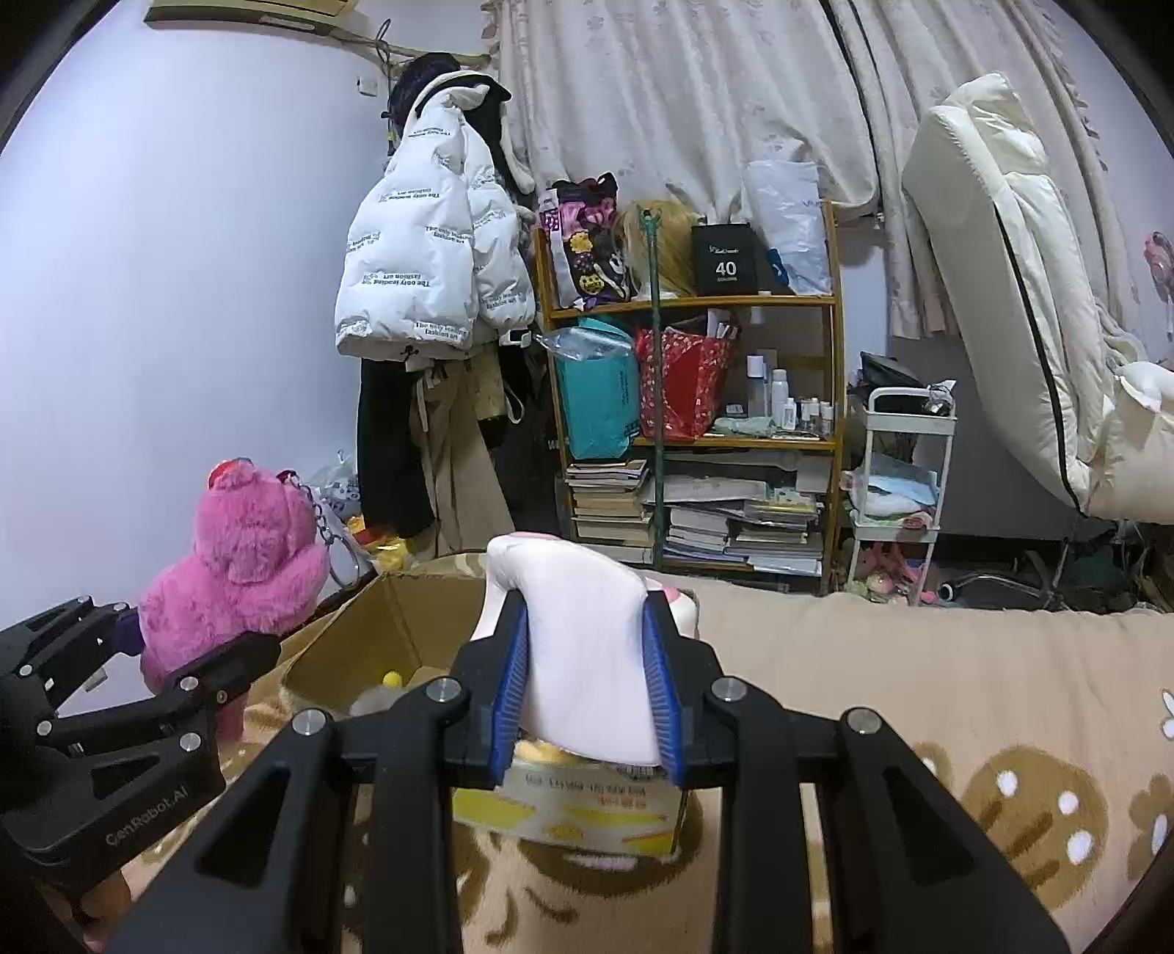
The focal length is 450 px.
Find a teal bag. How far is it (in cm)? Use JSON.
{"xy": [601, 389], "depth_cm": 100.9}
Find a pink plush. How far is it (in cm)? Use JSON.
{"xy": [254, 571], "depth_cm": 12.7}
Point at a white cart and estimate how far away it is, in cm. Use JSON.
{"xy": [866, 531], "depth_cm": 79.7}
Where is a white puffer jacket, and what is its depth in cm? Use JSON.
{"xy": [434, 273], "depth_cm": 77.2}
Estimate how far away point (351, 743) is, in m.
0.065
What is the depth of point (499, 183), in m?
0.908
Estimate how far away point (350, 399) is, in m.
1.181
